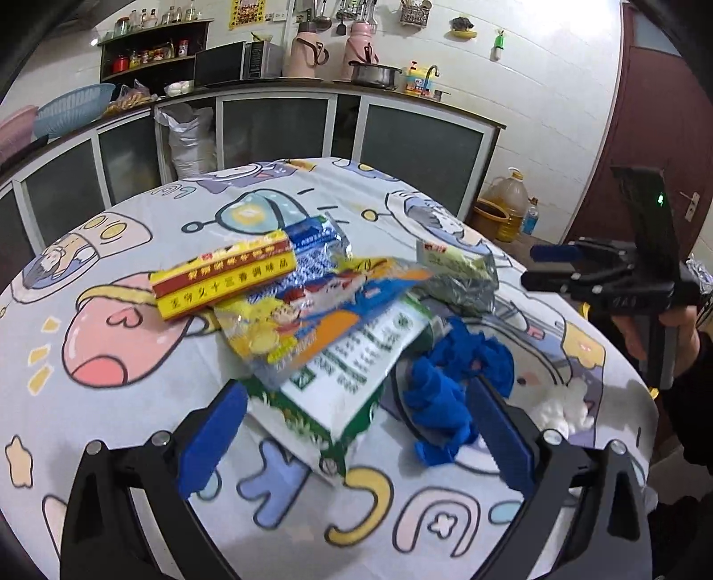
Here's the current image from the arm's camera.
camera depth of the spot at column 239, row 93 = 0.92 metres
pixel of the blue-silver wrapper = column 317, row 250
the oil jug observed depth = 1.55 metres
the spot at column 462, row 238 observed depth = 0.38 metres
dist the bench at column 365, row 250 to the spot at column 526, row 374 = Not in frame
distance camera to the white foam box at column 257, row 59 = Can't see any white foam box
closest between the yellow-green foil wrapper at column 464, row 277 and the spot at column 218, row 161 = The yellow-green foil wrapper at column 464, row 277
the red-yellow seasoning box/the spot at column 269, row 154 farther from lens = The spot at column 269, row 154
